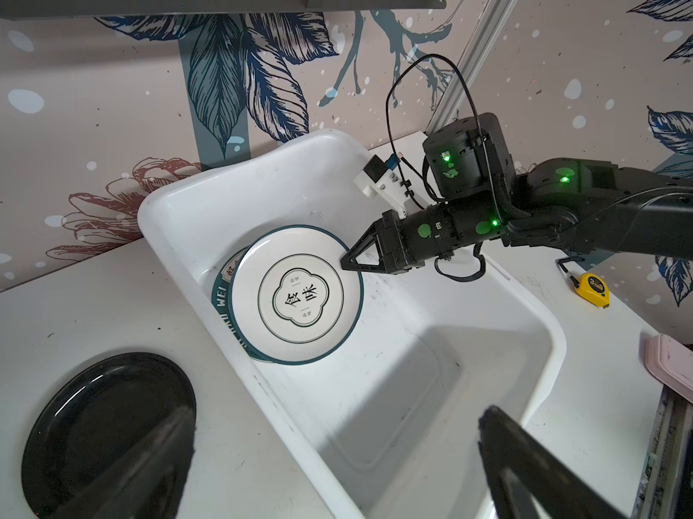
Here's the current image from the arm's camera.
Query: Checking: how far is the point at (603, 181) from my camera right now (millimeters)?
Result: approx. 260 millimeters
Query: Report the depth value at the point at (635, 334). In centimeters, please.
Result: approx. 59.4 centimeters
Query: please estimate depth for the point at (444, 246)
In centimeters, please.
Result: approx. 33.8 centimeters
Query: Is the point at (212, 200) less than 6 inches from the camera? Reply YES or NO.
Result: NO
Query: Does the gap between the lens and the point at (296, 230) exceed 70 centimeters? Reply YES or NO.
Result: NO
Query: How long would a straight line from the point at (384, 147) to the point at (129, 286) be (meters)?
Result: approx. 0.602 meters
